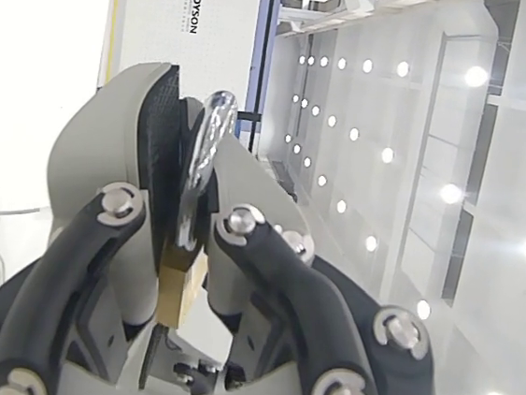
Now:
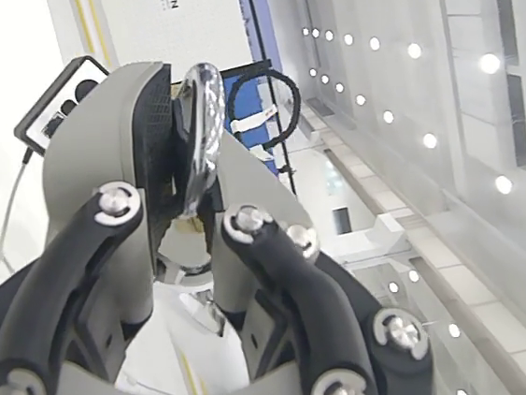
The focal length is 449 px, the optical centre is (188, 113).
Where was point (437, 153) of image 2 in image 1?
[373, 258]
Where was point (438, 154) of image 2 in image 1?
[374, 259]
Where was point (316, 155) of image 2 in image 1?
hidden
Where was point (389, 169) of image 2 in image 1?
[325, 254]
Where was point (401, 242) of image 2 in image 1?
hidden
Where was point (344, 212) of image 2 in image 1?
hidden
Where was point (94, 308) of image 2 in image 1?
on the gripper
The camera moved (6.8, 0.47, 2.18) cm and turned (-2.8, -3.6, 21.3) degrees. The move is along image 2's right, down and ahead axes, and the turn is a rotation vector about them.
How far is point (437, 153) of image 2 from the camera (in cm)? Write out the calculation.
Same point in image 1: (373, 258)
Lens distortion: small
Corrected for the turn = (373, 258) rotated by (2.8, 3.6, -21.3) degrees = (442, 155)
Shift in x = 442 − 437 = 5 px, too small to triangulate
Estimated depth ≈ 587.8 cm
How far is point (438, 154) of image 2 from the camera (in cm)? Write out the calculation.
Same point in image 1: (374, 259)
Lens distortion: small
Corrected for the turn = (374, 259) rotated by (2.8, 3.6, -21.3) degrees = (443, 156)
Shift in x = 443 − 438 = 5 px, too small to triangulate
Estimated depth ≈ 588.9 cm
